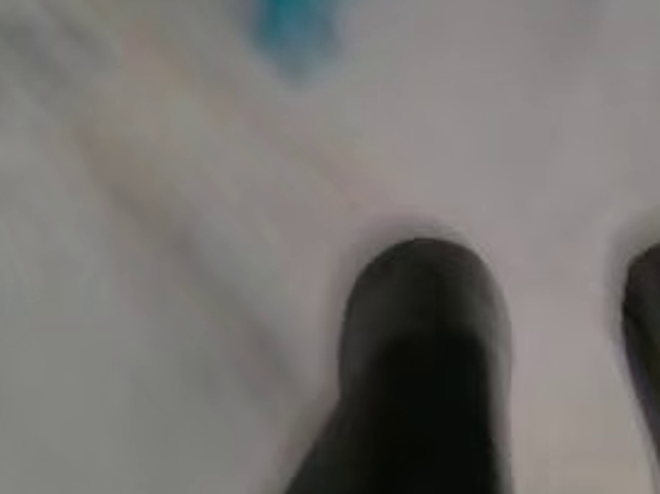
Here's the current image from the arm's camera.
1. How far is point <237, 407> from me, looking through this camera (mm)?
672 millimetres
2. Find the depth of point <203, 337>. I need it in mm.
686 millimetres
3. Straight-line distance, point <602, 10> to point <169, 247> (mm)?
372 millimetres
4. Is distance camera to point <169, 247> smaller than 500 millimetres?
No
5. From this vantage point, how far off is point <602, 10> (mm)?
740 millimetres
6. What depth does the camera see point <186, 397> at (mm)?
680 millimetres
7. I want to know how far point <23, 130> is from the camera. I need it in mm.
755 millimetres
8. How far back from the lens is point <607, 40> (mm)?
734 millimetres
